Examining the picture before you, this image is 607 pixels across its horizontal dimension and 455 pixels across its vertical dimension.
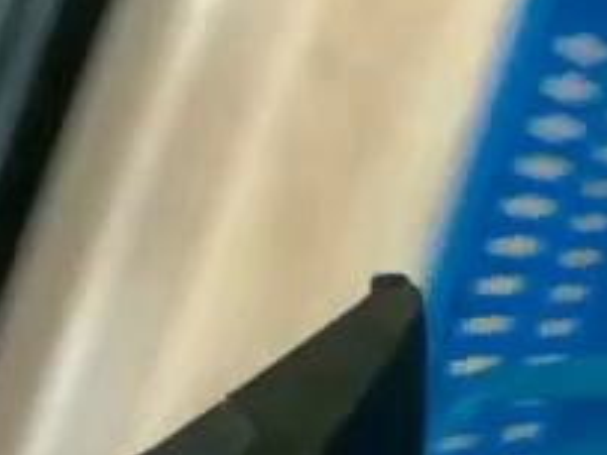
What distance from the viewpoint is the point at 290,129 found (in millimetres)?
232

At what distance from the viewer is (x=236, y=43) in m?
0.242

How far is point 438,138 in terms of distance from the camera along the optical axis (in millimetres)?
211

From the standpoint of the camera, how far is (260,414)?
0.251 feet

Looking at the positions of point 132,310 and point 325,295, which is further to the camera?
point 132,310

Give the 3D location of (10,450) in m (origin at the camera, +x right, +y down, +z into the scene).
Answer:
(-0.072, 0.056, 0.272)

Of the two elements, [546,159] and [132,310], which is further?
[132,310]

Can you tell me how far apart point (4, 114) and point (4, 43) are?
1.8 cm

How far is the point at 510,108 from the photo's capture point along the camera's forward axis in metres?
0.144

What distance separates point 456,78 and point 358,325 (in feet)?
0.414

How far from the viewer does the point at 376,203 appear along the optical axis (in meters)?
0.218

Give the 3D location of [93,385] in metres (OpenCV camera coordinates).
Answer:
(-0.050, 0.039, 0.258)

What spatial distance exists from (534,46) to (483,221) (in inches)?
1.11

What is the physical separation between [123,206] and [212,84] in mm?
39

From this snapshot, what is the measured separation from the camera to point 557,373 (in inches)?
6.96

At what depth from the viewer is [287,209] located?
23.1 cm

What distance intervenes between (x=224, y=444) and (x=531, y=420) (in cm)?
12.2

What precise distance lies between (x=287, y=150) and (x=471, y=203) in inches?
3.61

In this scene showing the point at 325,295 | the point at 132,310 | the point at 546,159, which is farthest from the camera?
the point at 132,310

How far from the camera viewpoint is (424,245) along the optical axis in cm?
21.1

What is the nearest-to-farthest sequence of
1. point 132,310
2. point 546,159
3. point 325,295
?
point 546,159, point 325,295, point 132,310

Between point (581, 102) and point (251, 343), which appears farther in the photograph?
point (251, 343)

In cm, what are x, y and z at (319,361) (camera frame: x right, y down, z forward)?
(0.2, 1.1, 8.6)
